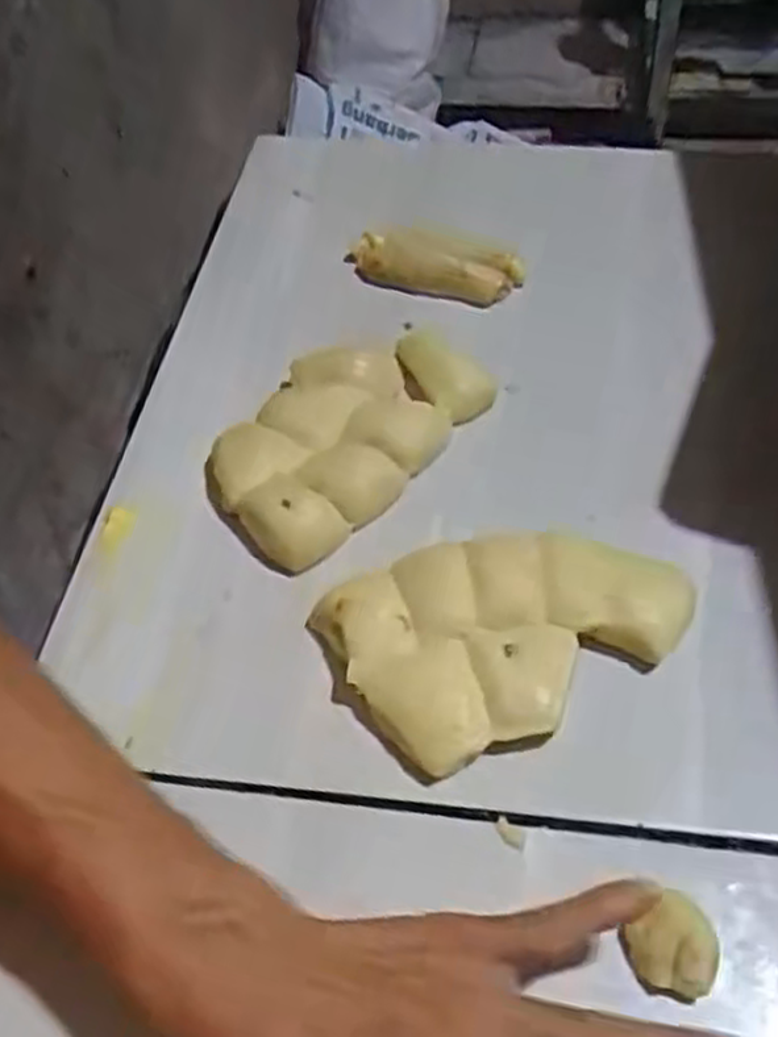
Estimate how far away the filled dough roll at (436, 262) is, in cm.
58.0
